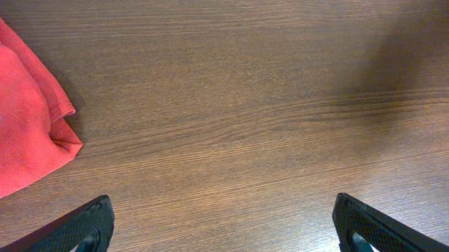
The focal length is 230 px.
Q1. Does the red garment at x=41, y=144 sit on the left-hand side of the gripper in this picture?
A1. Yes

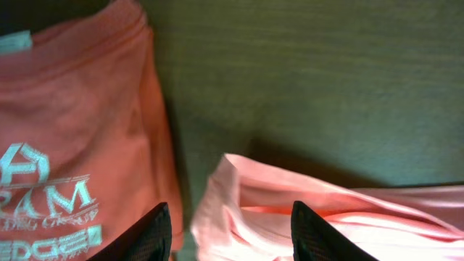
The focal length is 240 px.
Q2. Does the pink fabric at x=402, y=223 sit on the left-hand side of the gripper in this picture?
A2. No

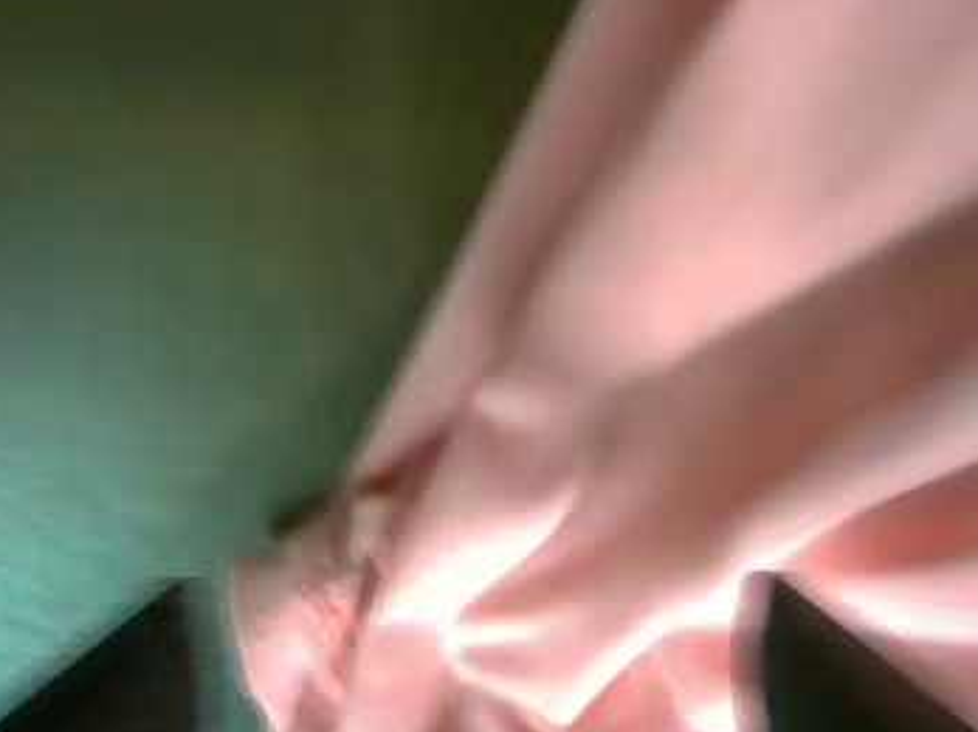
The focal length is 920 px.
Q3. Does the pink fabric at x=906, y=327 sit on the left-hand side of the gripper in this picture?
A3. No

